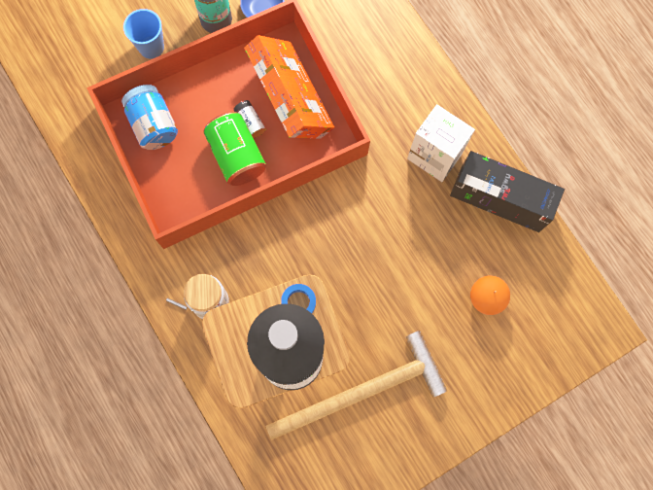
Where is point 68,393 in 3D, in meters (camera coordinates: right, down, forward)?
(-0.646, 0.371, 2.013)

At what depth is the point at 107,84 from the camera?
4.596 ft

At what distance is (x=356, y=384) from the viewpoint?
1.36 meters

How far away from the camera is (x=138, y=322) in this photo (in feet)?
6.74

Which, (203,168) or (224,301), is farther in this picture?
(203,168)

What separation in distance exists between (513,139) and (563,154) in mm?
138

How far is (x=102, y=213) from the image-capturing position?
1.42 meters

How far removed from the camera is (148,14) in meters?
1.43

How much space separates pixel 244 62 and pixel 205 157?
0.638 ft

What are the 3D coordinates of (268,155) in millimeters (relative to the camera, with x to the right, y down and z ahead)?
(-104, -162, 1448)

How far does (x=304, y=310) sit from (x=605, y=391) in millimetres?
1364

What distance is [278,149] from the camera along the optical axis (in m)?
1.45

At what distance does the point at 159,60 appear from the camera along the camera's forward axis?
141.0cm

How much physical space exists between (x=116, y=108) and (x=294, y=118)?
0.34 metres

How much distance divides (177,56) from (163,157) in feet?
0.58

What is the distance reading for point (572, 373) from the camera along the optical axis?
1.37m

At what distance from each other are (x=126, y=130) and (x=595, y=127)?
51.87 inches

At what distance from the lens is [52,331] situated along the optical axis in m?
2.05

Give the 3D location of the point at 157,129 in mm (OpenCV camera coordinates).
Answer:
(-289, -197, 1381)
